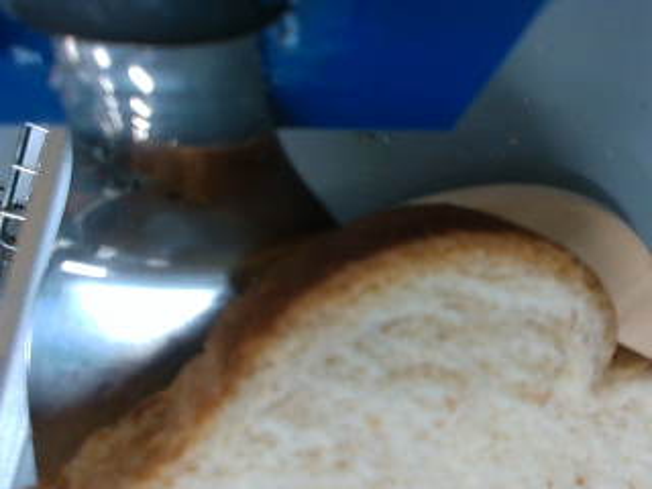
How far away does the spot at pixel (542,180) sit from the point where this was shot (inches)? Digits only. 6.5
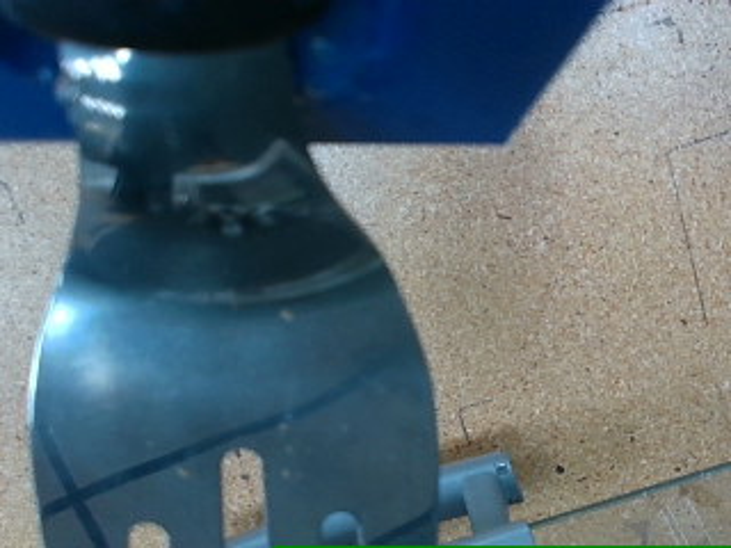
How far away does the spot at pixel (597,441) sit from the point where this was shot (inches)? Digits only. 11.8
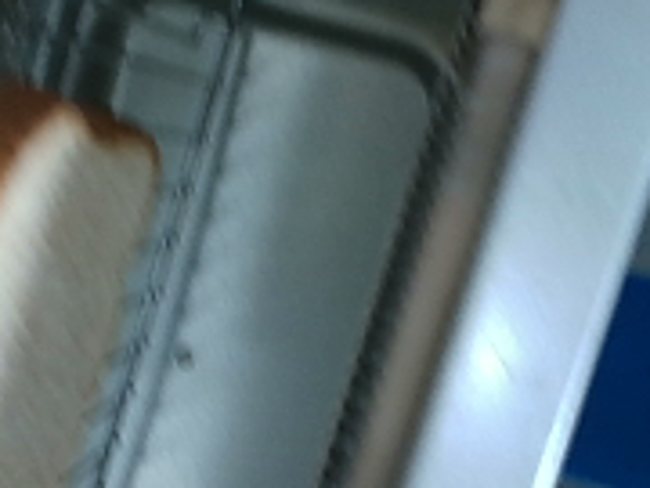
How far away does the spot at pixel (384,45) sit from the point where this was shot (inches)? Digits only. 14.9
